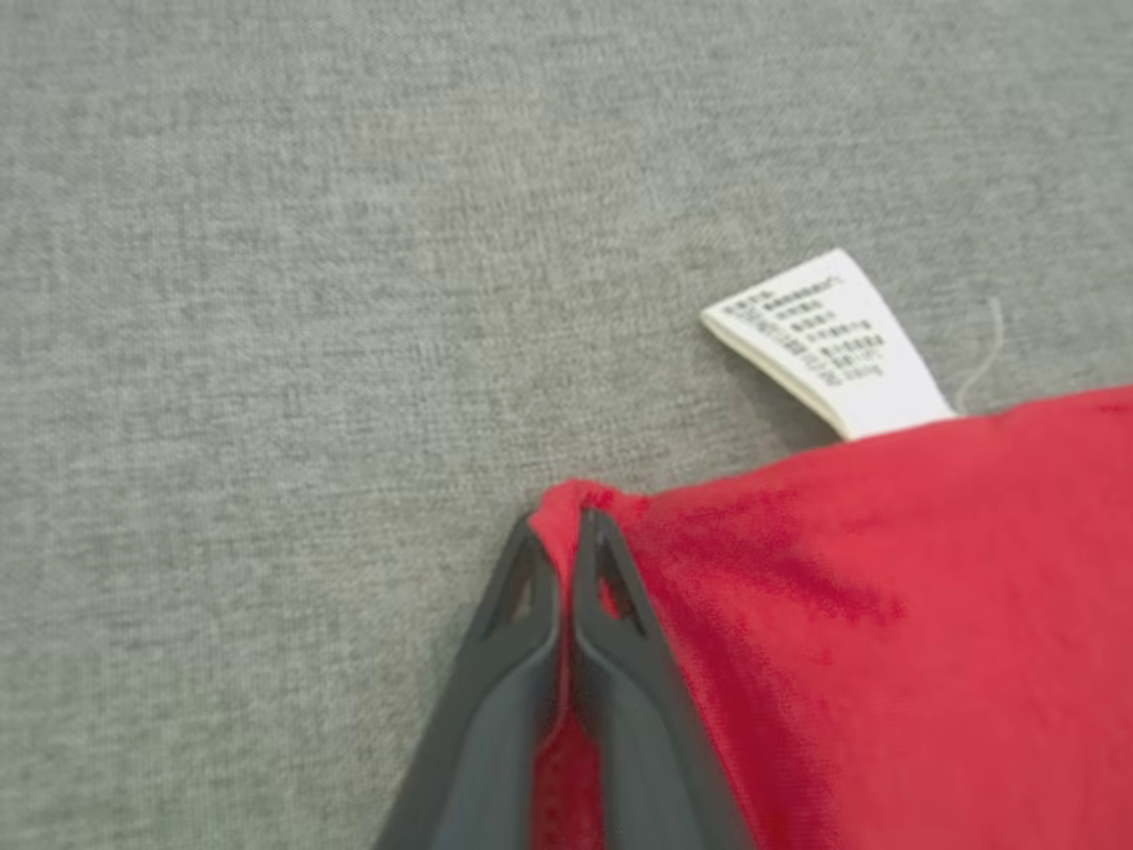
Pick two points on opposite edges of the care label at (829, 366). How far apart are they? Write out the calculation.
Physical span ≈ 2.7 cm
Edge pixels: (771, 277), (873, 433)
Apparent span = sqrt((873 - 771)^2 + (433 - 277)^2) = 186 px
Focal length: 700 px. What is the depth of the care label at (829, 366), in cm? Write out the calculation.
Distance = focal length * physical span / apparent span = 700 * 2.7 / 186 = 10.2 cm
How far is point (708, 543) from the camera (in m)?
0.092
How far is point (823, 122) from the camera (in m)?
0.113
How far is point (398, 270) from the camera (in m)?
0.099
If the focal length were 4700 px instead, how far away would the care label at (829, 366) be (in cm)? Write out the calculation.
Distance = focal length * physical span / apparent span = 4700 * 2.7 / 186 = 68.2 cm
